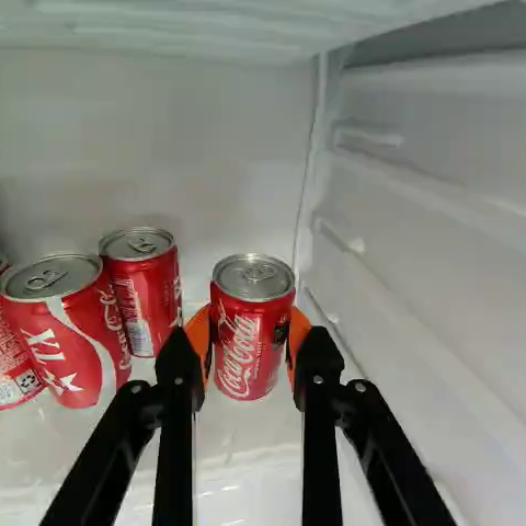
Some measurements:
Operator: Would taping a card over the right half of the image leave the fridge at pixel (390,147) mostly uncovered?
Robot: no
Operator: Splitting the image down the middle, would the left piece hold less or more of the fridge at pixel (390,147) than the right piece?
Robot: less
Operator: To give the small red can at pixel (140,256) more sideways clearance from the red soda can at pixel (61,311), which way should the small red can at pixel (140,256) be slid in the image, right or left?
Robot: right
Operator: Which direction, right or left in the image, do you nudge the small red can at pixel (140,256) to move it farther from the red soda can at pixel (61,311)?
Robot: right
